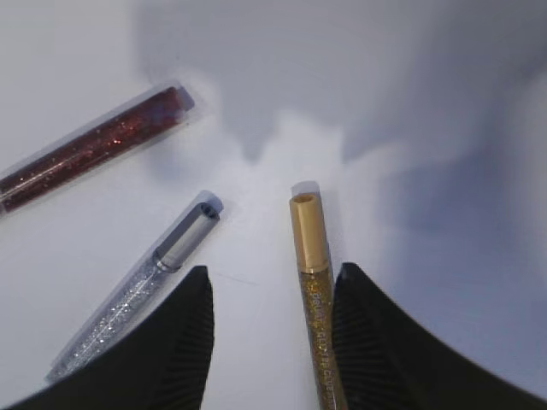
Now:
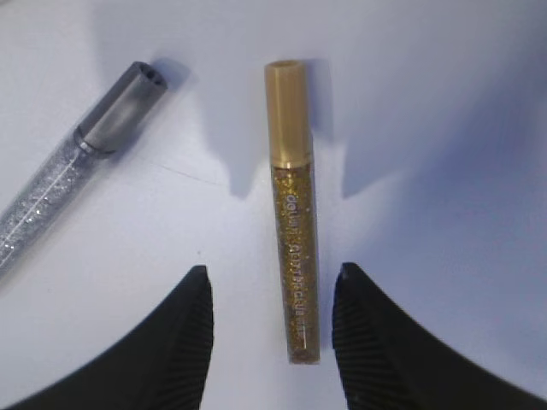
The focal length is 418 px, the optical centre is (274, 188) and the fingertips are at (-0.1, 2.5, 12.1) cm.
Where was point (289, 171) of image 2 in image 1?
[312, 275]
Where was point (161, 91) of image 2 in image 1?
[214, 222]
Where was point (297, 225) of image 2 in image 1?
[322, 316]
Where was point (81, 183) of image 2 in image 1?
[156, 291]
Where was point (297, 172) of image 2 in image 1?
[318, 275]
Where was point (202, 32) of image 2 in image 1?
[244, 179]
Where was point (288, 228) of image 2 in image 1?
[315, 318]
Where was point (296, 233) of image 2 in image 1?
[321, 323]
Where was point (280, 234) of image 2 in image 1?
[309, 324]
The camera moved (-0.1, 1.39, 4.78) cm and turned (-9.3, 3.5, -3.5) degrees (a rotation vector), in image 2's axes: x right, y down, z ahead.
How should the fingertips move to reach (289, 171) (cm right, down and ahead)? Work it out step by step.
Match in image 1: (312, 275)
Lens distortion: small
Corrected for the turn = (312, 275) rotated by (9.3, -3.5, 3.5) degrees = (283, 207)
Parallax in y = 207 - 171 = 36 px
Pixels from centre = 207 - 188 = 19 px
Depth = (focal length * move down - pixels from centre * move ahead) / parallax = (418 * 1.39 - 19 * 4.78) / 36 = (581.02 - 90.82) / 36 = 490.2 / 36 = 13.6 cm
Right of the camera = (x - centre x) * depth / focal length = (289 - 274) * 13.6 / 418 = 0.5 cm
Down from the camera = (y - centre y) * depth / focal length = (171 - 188) * 13.6 / 418 = -0.6 cm
From the fingertips = (right, down, depth) - fingertips = (0.5, -0.6, 13.6) - (-0.1, 2.5, 12.1) = (0.6, -3.1, 1.5) cm
Between the fingers? no
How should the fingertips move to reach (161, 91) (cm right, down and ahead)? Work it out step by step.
Match in image 1: (214, 222)
Lens distortion: small
Corrected for the turn = (214, 222) rotated by (9.3, -3.5, 3.5) degrees = (188, 149)
Parallax in y = 149 - 91 = 58 px
Pixels from centre = 149 - 188 = -39 px
Depth = (focal length * move down - pixels from centre * move ahead) / parallax = (418 * 1.39 - (-39) * 4.78) / 58 = (581.02 - (-186.42)) / 58 = 767.44 / 58 = 13.2 cm
Right of the camera = (x - centre x) * depth / focal length = (161 - 274) * 13.2 / 418 = -3.6 cm
Down from the camera = (y - centre y) * depth / focal length = (91 - 188) * 13.2 / 418 = -3.1 cm
From the fingertips = (right, down, depth) - fingertips = (-3.6, -3.1, 13.2) - (-0.1, 2.5, 12.1) = (-3.5, -5.6, 1.1) cm
Between the fingers? no
